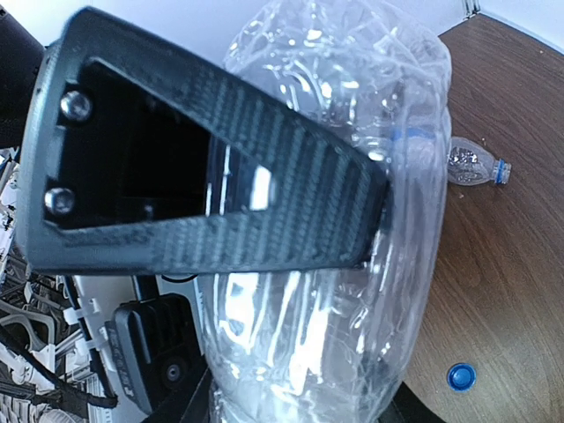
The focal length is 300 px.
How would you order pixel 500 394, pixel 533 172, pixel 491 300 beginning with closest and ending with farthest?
pixel 500 394 → pixel 491 300 → pixel 533 172

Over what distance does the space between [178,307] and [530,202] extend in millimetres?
404

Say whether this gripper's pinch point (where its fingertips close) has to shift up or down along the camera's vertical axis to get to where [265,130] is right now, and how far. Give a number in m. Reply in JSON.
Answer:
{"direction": "up", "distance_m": 0.068}

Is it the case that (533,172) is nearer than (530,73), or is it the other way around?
(533,172)

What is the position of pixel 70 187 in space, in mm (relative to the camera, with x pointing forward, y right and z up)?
(55, -49, 5)

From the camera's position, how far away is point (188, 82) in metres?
0.050

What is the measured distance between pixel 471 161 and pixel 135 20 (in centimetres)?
56.2

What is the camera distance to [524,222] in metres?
0.290

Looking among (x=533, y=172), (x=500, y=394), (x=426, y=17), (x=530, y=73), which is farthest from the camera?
(x=426, y=17)

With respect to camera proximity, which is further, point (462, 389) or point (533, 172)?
point (533, 172)

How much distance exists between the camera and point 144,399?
0.091m

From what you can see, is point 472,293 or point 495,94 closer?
point 472,293

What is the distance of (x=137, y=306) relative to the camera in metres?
0.099

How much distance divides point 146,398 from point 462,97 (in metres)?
0.546

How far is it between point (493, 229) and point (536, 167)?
0.382ft

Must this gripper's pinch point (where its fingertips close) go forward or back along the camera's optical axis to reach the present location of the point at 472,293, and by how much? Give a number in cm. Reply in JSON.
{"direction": "forward", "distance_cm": 20.1}

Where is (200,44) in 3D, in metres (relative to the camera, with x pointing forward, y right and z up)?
(0.466, -0.154, 0.297)

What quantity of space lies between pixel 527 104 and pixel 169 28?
60.9cm

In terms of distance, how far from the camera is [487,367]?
0.244 meters

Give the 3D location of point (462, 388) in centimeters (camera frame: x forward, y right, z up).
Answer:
(24.7, 19.2, -19.5)

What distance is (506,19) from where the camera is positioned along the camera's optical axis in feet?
1.426

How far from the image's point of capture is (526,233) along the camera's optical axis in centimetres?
28.3

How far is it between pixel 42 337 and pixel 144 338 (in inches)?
78.48

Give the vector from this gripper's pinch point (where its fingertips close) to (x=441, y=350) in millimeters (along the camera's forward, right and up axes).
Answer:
(190, 175, -105)

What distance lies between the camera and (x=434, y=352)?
285mm

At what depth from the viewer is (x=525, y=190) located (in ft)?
0.997

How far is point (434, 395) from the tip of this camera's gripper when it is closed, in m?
0.279
